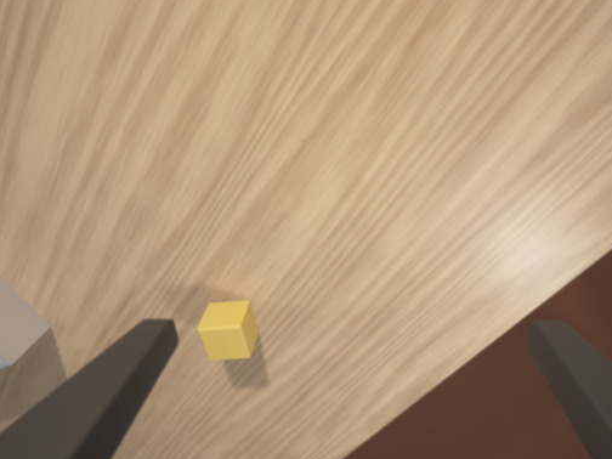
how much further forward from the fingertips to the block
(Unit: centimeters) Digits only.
11.5
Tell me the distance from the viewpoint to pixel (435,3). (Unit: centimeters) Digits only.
18.9
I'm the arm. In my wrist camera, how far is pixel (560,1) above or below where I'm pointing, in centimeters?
up: 9.6
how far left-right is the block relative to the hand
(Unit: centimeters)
left: 8.5
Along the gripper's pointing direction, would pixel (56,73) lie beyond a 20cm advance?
No.
